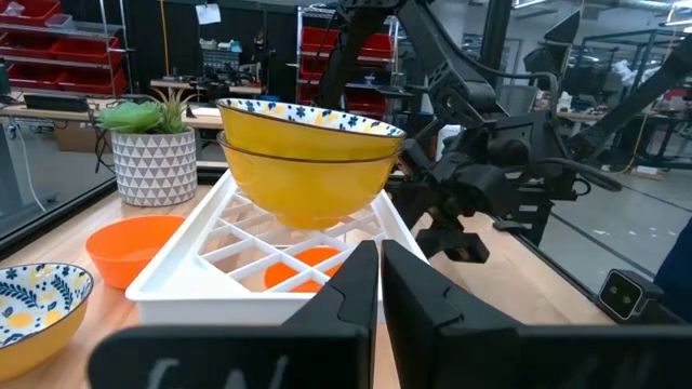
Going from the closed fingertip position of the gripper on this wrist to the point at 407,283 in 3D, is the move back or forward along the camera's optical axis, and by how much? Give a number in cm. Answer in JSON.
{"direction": "back", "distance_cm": 3.3}

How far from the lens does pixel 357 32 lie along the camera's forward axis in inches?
22.54

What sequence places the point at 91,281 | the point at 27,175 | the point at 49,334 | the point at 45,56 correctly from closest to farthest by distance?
the point at 49,334 → the point at 91,281 → the point at 45,56 → the point at 27,175

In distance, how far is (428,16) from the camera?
0.478 meters

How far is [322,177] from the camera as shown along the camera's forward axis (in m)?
0.192

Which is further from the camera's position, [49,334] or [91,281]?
[91,281]

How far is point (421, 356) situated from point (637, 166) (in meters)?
5.437

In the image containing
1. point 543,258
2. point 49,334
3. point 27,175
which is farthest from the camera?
point 27,175

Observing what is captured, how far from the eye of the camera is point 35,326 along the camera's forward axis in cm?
31.4

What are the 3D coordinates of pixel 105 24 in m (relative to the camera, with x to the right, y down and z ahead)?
(-3.041, -2.171, 4.317)

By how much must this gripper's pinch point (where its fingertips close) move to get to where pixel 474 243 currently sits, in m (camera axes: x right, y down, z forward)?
(0.140, 0.036, 0.310)

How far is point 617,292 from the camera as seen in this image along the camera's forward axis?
1.312ft

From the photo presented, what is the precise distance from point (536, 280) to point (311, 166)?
421 millimetres

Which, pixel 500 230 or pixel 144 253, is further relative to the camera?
pixel 500 230

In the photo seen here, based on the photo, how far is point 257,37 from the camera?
4.654 meters

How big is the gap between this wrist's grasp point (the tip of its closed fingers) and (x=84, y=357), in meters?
0.329

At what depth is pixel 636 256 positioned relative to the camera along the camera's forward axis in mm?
2434

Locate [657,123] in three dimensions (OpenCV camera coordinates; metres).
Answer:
(3.623, -0.874, 4.061)

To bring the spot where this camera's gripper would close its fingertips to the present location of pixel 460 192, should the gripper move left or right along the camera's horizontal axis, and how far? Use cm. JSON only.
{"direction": "right", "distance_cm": 11.6}

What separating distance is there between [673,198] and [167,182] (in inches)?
191.94

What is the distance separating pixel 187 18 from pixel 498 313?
5586 mm

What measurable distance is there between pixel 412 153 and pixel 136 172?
47.5 centimetres

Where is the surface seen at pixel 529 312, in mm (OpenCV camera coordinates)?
(210, 134, 405)

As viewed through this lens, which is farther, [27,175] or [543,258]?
[27,175]

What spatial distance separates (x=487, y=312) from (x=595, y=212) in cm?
389.7

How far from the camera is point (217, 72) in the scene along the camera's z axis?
4.694 meters

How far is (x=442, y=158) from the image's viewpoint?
0.429 m
